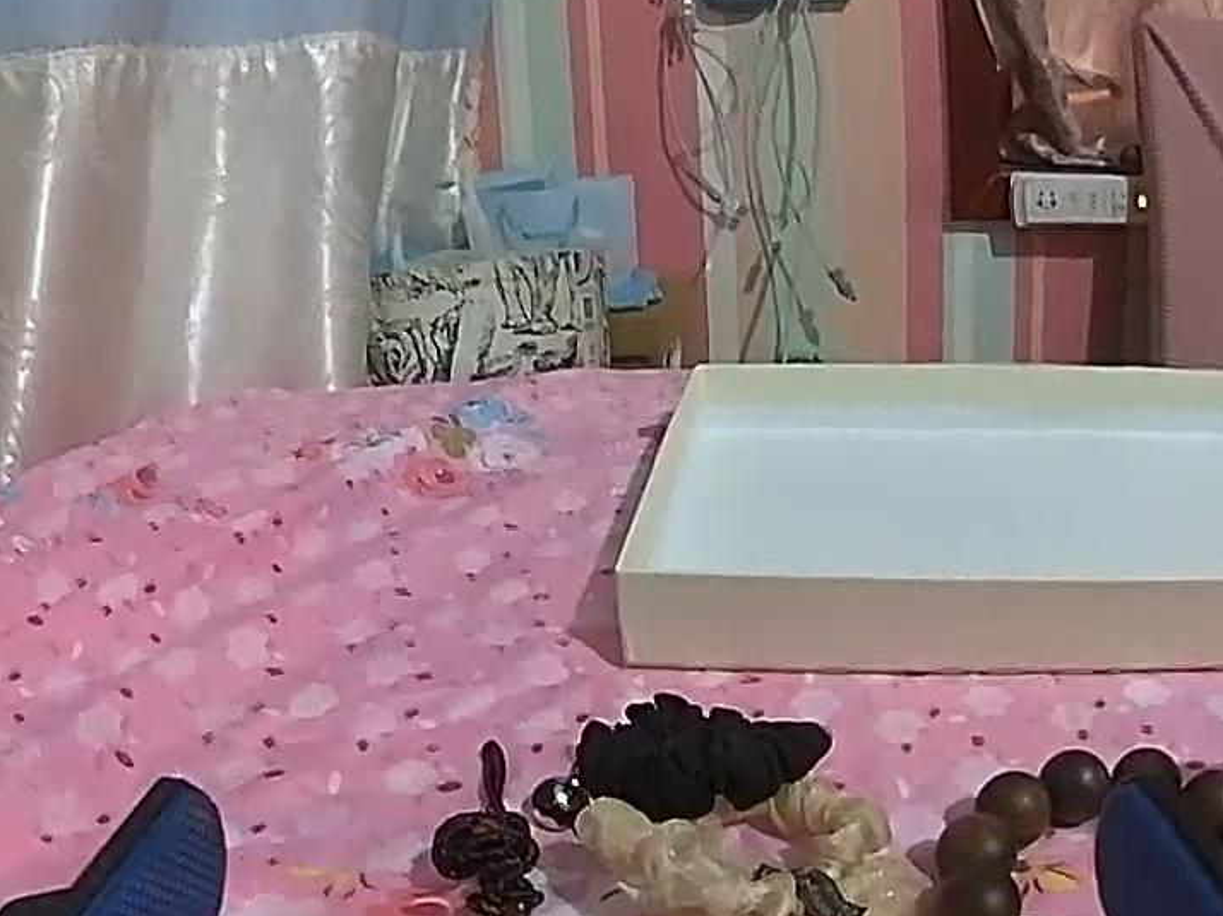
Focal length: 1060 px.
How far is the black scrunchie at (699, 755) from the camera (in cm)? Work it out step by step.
True span ≈ 5.6 cm
Edges: (577, 742), (798, 782)
Span in the image = √((798 - 577)² + (782 - 742)²) = 225 px
Depth = focal length · true span / span in the image = 1060 · 5.6 / 225 = 26.4 cm
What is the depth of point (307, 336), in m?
0.724
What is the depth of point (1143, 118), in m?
1.066
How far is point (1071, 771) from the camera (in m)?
0.244
